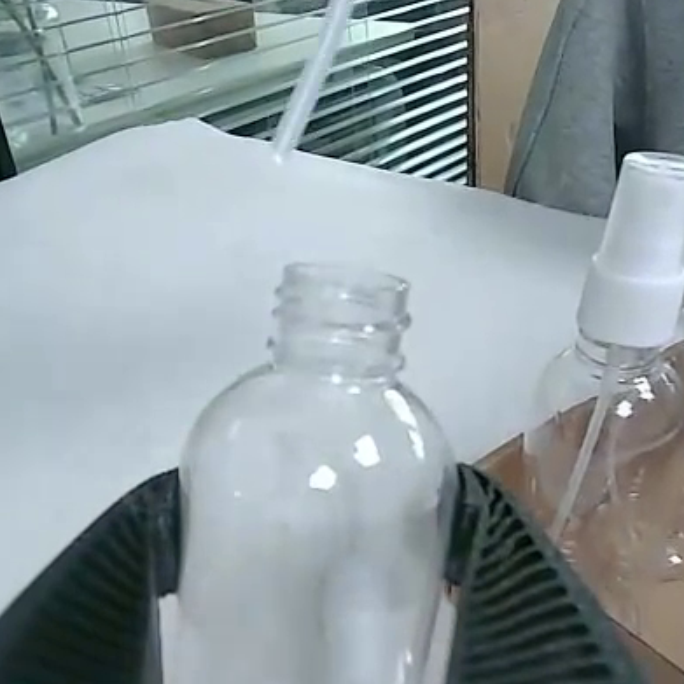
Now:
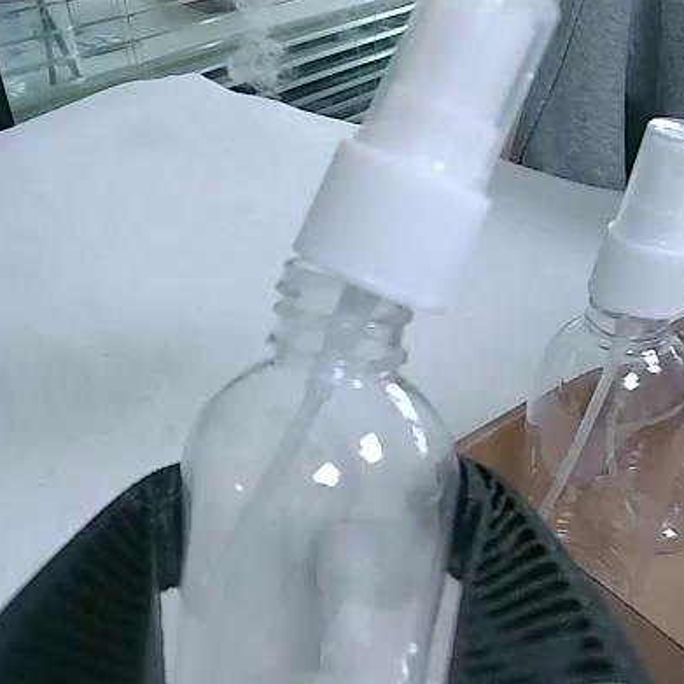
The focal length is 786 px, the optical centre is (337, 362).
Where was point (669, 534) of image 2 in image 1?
[674, 560]
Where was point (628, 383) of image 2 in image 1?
[622, 411]
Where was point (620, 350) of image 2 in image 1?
[612, 379]
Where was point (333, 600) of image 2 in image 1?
[328, 637]
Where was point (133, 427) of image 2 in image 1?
[137, 469]
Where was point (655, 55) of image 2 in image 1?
[640, 86]
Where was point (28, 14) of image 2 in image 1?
[29, 67]
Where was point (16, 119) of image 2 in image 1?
[19, 169]
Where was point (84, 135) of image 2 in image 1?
[85, 182]
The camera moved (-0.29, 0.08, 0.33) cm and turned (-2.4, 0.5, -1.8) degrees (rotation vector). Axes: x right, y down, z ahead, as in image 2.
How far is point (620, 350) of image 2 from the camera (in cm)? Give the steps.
Match in image 1: (612, 379)
Lens distortion: small
Without the rotation = (612, 379) rotated by (2.4, -0.5, 1.8) degrees = (604, 355)
Parallax in x = 604 − 620 = -16 px
Pixels from centre = 604 − 337 = 267 px
Depth = (focal length × move right − pixels from centre × move ahead) / parallax = (786 × (-0.29) − 267 × 0.33) / (-16) = (-227.94 − 88.11) / (-16) = -316.05 / (-16) = 19.8 cm
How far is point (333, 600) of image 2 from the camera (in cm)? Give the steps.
Match in image 1: (328, 637)
Lens distortion: small
Without the rotation = (328, 637) rotated by (2.4, -0.5, 1.8) degrees = (313, 600)
Parallax in x = 313 − 333 = -20 px
Pixels from centre = 313 − 337 = -24 px
Depth = (focal length × move right − pixels from centre × move ahead) / parallax = (786 × (-0.29) − (-24) × 0.33) / (-20) = (-227.94 − (-7.92)) / (-20) = -220.02 / (-20) = 11.0 cm
